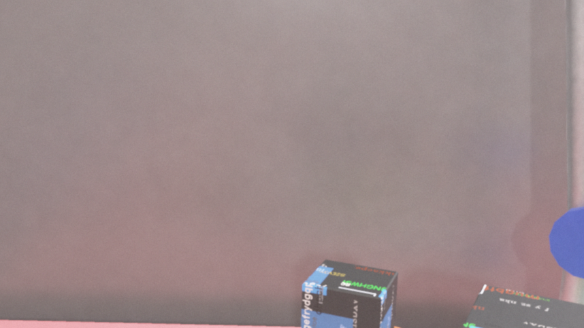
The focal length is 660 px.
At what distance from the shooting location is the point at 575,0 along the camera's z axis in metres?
0.521

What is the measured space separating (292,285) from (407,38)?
0.302 meters

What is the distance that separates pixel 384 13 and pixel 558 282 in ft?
1.192

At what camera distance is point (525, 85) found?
0.691 metres

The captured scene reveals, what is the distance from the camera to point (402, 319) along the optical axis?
759mm

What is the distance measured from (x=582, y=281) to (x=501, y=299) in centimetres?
24.7

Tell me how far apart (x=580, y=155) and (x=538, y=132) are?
0.168 m

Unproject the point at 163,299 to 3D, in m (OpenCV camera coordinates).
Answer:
(-0.147, 0.156, 0.757)

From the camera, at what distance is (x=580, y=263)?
0.544 metres

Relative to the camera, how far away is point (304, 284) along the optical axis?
0.351m

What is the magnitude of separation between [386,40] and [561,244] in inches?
10.53

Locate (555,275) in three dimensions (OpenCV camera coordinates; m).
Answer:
(0.299, 0.126, 0.744)

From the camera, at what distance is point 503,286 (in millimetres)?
748

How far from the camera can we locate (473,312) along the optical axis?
33.6cm

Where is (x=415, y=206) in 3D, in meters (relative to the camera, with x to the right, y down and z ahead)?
(0.136, 0.047, 0.725)

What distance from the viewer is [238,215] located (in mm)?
730

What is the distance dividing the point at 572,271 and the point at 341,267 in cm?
27.4

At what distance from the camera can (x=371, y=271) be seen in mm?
369
